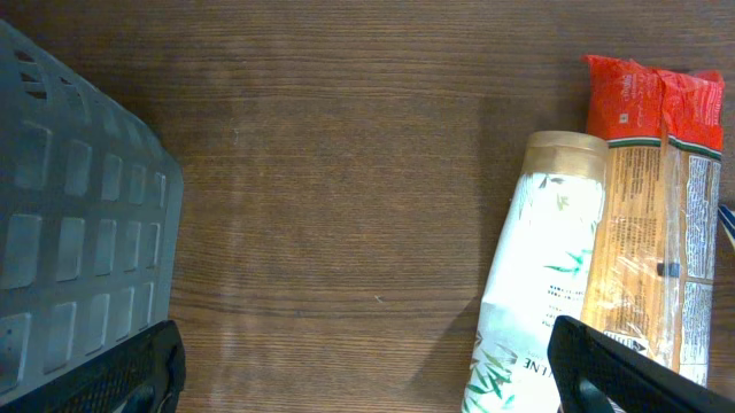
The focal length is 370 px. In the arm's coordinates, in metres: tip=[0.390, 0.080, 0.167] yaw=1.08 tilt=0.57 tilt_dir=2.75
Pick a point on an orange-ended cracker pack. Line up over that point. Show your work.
Orange-ended cracker pack: pixel (655, 104)
Spot straight below the gripper: (383, 282)
Offset right in the picture: about 0.171 m
Offset up in the picture: about 0.115 m
Picture right, in the arm's axes = (cos(yaw), sin(yaw)) = (cos(1.08), sin(1.08)) = (0.471, 0.882)
Picture up, in the arm's axes = (-sin(yaw), cos(yaw)) = (-0.882, 0.471)
Move = offset right * picture right + offset up * picture up = 0.171 * (0.471, 0.882) + 0.115 * (-0.882, 0.471) = (-0.021, 0.205) m
New position = tip + move = (0.390, 0.080) + (-0.021, 0.205) = (0.369, 0.285) m
Length of the move = sqrt((-0.021)^2 + 0.205^2) = 0.206 m
Lined up before moving (within 0.02 m)? 0.206 >= 0.02, so no
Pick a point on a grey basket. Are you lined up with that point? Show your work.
Grey basket: pixel (93, 185)
Spot straight below the gripper: (383, 282)
Offset right in the picture: about -0.131 m
Offset up in the picture: about 0.052 m
Picture right, in the arm's axes = (cos(yaw), sin(yaw)) = (cos(1.08), sin(1.08)) = (0.471, 0.882)
Picture up, in the arm's axes = (-sin(yaw), cos(yaw)) = (-0.882, 0.471)
Move = offset right * picture right + offset up * picture up = -0.131 * (0.471, 0.882) + 0.052 * (-0.882, 0.471) = (-0.108, -0.091) m
New position = tip + move = (0.390, 0.080) + (-0.108, -0.091) = (0.282, -0.011) m
Length of the move = sqrt((-0.108)^2 + (-0.091)^2) = 0.141 m
Lined up (within 0.02 m)? 0.141 >= 0.02, so no
